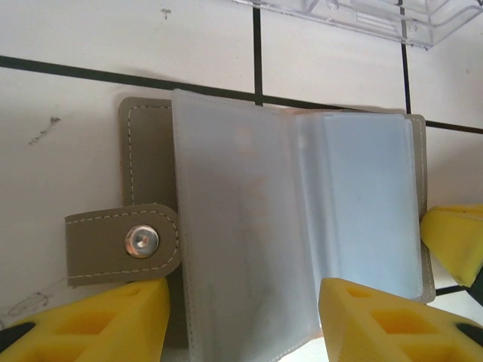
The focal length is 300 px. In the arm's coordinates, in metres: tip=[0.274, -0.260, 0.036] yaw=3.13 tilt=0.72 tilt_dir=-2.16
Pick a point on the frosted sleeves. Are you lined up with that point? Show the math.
Frosted sleeves: pixel (241, 227)
Spot straight below the gripper: (227, 283)
Gap right in the image ≈ 0.006 m
Gap up in the image ≈ 0.019 m
Image right, in the arm's axes = (cos(yaw), sin(yaw)) = (cos(3.13), sin(3.13)) = (-1.000, 0.012)
Image up, in the arm's axes = (-sin(yaw), cos(yaw)) = (-0.012, -1.000)
Move = gap right × image right + gap up × image up = 0.006 × (-1.000, 0.012) + 0.019 × (-0.012, -1.000) = (-0.006, -0.019) m
New position = tip + move = (0.274, -0.260) + (-0.006, -0.019) = (0.268, -0.279) m
Length of the move = √((-0.006)² + (-0.019)²) = 0.01992 m
Lined up (within 0.02 m)? 0.01992 < 0.02, so yes
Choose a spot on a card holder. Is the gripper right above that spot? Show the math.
Card holder: pixel (147, 158)
Spot straight below the gripper: (227, 283)
Gap right in the image ≈ -0.028 m
Gap up in the image ≈ 0.045 m
Image right, in the arm's axes = (cos(yaw), sin(yaw)) = (cos(3.13), sin(3.13)) = (-1.000, 0.012)
Image up, in the arm's axes = (-sin(yaw), cos(yaw)) = (-0.012, -1.000)
Move = gap right × image right + gap up × image up = -0.028 × (-1.000, 0.012) + 0.045 × (-0.012, -1.000) = (0.027, -0.045) m
New position = tip + move = (0.274, -0.260) + (0.027, -0.045) = (0.301, -0.305) m
Length of the move = √(0.027² + (-0.045)²) = 0.052 m
Lined up (within 0.02 m)? 0.052 ≥ 0.02, so no
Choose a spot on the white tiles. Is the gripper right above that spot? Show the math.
White tiles: pixel (69, 38)
Spot straight below the gripper: (227, 283)
Gap right in the image ≈ -0.056 m
Gap up in the image ≈ 0.086 m
Image right, in the arm's axes = (cos(yaw), sin(yaw)) = (cos(3.13), sin(3.13)) = (-1.000, 0.012)
Image up, in the arm's axes = (-sin(yaw), cos(yaw)) = (-0.012, -1.000)
Move = gap right × image right + gap up × image up = -0.056 × (-1.000, 0.012) + 0.086 × (-0.012, -1.000) = (0.055, -0.087) m
New position = tip + move = (0.274, -0.260) + (0.055, -0.087) = (0.329, -0.347) m
Length of the move = √(0.055² + (-0.087)²) = 0.103 m
Lined up (within 0.02 m)? 0.103 ≥ 0.02, so no
